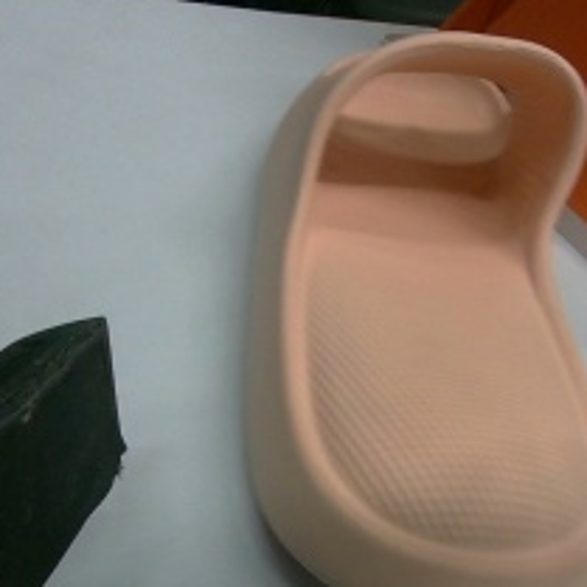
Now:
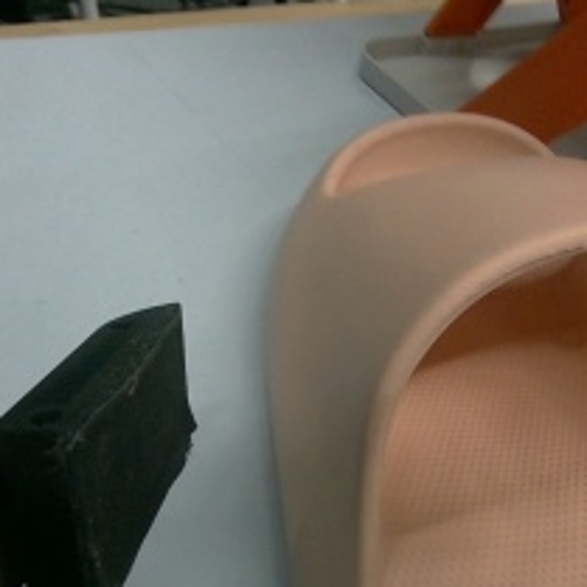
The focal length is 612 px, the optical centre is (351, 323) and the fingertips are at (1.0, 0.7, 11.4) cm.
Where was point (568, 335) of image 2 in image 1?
[483, 193]
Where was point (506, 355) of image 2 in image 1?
[429, 196]
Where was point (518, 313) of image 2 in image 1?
[445, 174]
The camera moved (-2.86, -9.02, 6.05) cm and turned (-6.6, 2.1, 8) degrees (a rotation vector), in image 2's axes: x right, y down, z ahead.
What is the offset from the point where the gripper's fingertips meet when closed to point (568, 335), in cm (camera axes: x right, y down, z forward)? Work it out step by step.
Match in image 1: (483, 193)
Lens distortion: small
Corrected for the turn = (483, 193) rotated by (6.6, -2.1, -8) degrees = (439, 102)
Disparity in y = 102 - 335 = -233 px
Pixels from centre = 102 - 323 = -221 px
Depth = (focal length * move down - pixels from centre * move ahead) / disparity = (612 * (-9.02) - (-221) * 6.05) / (-233) = (-5520.24 - (-1337.05)) / (-233) = -4183.19 / (-233) = 18.0 cm
Right of the camera = (x - centre x) * depth / focal length = (568 - 351) * 18.0 / 612 = 6.4 cm
Down from the camera = (y - centre y) * depth / focal length = (335 - 323) * 18.0 / 612 = 0.4 cm
Offset = (right, down, depth) - fingertips = (6.4, 0.4, 18.0) - (1.0, 0.7, 11.4) = (5.4, -0.3, 6.6) cm
Would the fingertips close on that exact spot? no
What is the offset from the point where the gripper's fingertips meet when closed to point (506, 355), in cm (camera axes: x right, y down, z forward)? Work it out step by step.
Match in image 1: (429, 196)
Lens distortion: small
Corrected for the turn = (429, 196) rotated by (6.6, -2.1, -8) degrees = (385, 113)
Disparity in y = 113 - 355 = -242 px
Pixels from centre = 113 - 323 = -210 px
Depth = (focal length * move down - pixels from centre * move ahead) / disparity = (612 * (-9.02) - (-210) * 6.05) / (-242) = (-5520.24 - (-1270.5)) / (-242) = -4249.74 / (-242) = 17.6 cm
Right of the camera = (x - centre x) * depth / focal length = (506 - 351) * 17.6 / 612 = 4.5 cm
Down from the camera = (y - centre y) * depth / focal length = (355 - 323) * 17.6 / 612 = 0.9 cm
Offset = (right, down, depth) - fingertips = (4.5, 0.9, 17.6) - (1.0, 0.7, 11.4) = (3.5, 0.2, 6.2) cm
Would the fingertips close on that exact spot? no
